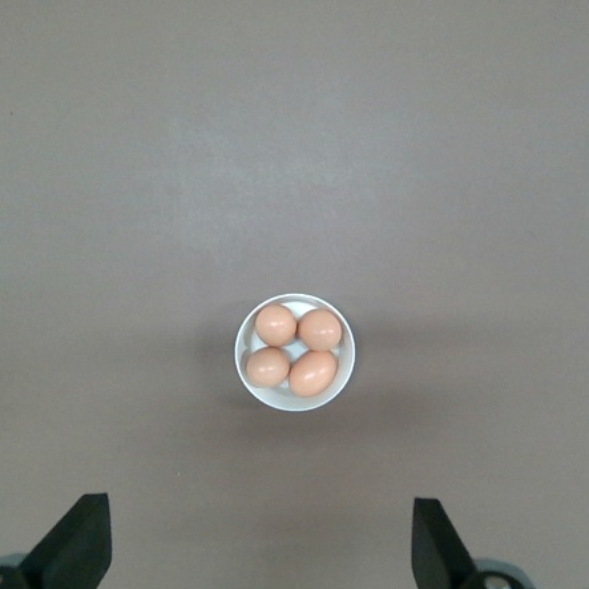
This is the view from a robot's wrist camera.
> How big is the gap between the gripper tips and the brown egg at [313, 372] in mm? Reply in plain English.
Right now, the brown egg at [313, 372] is 347 mm from the gripper tips.
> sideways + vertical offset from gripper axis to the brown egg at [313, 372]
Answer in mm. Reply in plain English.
In the gripper frame, pointing the fingers straight at the brown egg at [313, 372] calls for a shift of 27 mm right and 31 mm down.
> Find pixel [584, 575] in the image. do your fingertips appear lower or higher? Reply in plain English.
In the image, the fingertips appear higher than pixel [584, 575].
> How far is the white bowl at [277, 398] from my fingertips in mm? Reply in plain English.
The white bowl sits 359 mm from the gripper's fingertips.
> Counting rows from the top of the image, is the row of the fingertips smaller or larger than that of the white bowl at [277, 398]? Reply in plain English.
The row number is larger for the fingertips.
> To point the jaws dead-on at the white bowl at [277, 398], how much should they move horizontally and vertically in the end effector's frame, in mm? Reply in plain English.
To center the white bowl at [277, 398] on the tool axis, the gripper moves 9 mm left and 59 mm down.
